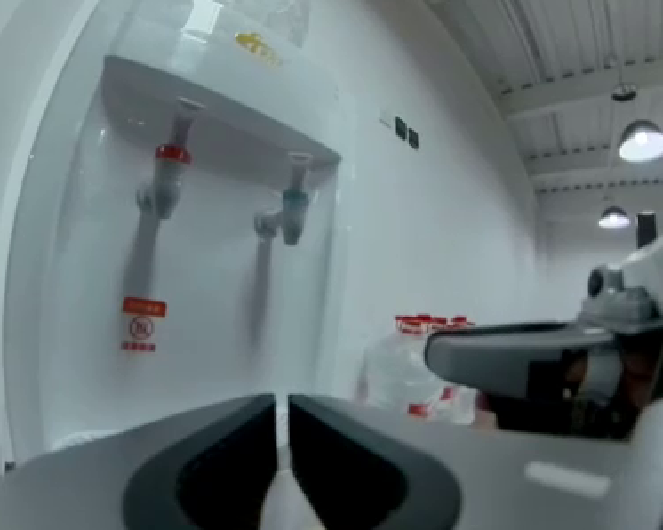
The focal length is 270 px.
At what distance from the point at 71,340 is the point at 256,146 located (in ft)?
0.745

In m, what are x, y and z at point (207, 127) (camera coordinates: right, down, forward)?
(-0.100, -0.119, 0.194)

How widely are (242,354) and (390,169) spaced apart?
1100 mm

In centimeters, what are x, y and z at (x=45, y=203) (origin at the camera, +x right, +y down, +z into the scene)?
(-16.6, -3.9, 9.9)

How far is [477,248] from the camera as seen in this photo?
1944mm

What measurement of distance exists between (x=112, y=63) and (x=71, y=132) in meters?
0.062

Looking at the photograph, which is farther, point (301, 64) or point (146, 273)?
point (301, 64)

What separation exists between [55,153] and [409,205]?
1285mm

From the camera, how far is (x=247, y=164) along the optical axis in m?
0.234

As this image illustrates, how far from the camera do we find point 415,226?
1282mm

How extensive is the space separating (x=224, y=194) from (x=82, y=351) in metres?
0.175

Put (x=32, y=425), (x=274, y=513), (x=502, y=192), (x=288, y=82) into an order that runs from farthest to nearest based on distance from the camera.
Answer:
(x=502, y=192), (x=274, y=513), (x=288, y=82), (x=32, y=425)

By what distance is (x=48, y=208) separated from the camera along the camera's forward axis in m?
0.101

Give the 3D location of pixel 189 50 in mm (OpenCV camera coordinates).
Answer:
(-101, -172, 156)

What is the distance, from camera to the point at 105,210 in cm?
14.6

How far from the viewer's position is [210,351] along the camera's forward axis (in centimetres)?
21.2

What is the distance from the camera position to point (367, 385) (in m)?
1.033

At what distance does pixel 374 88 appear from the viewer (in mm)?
1117

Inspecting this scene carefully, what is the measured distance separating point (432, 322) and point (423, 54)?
175.8cm

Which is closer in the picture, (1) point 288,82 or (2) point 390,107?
(1) point 288,82

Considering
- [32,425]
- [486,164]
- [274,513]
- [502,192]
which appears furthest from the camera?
[502,192]

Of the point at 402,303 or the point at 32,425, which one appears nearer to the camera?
the point at 32,425

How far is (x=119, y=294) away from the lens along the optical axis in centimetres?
15.6
